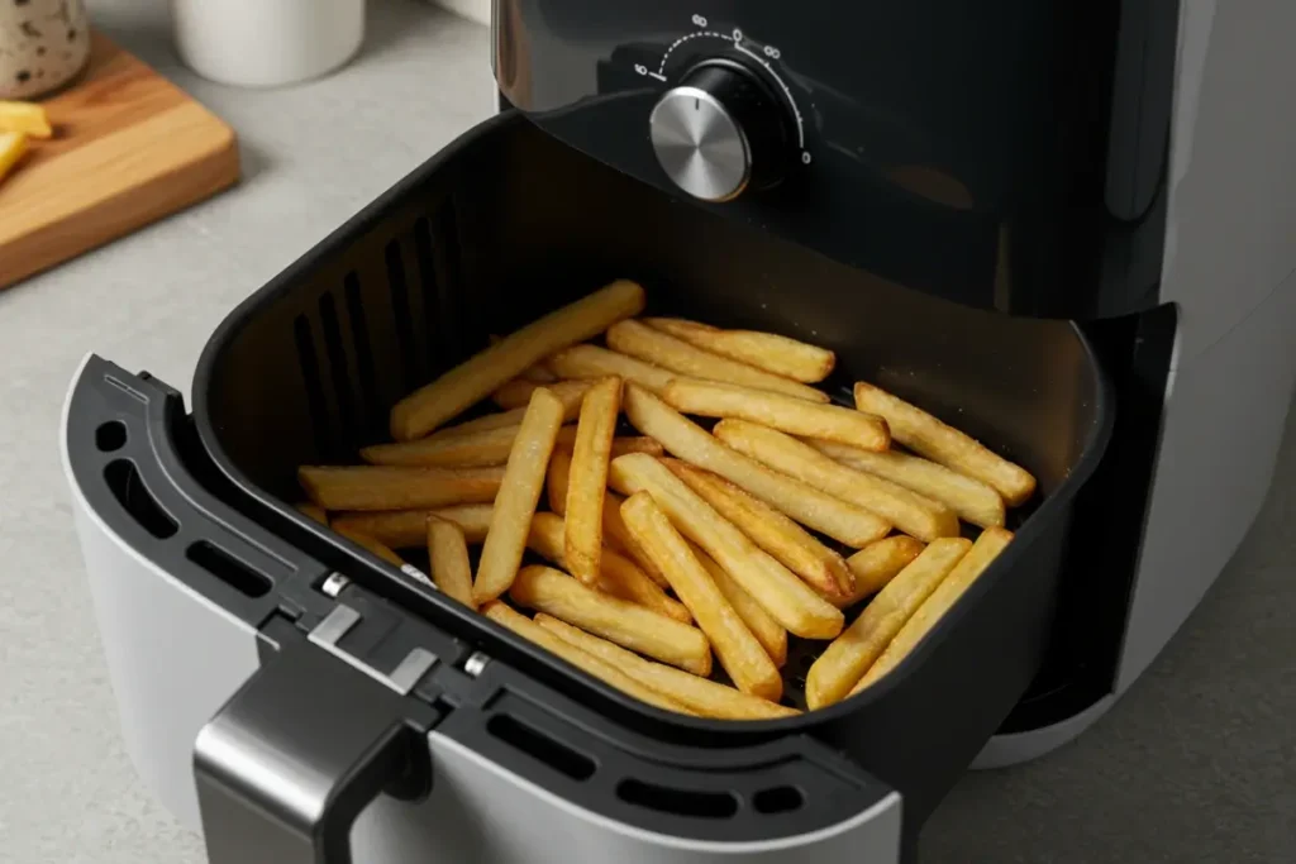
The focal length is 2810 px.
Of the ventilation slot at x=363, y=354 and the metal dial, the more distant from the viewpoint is the ventilation slot.
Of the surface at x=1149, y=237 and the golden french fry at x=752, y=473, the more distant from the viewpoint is the golden french fry at x=752, y=473.
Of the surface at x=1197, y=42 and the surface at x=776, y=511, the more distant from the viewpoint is the surface at x=776, y=511.
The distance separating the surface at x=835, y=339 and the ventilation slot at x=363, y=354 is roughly 139mm.
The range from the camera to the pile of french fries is 776mm.
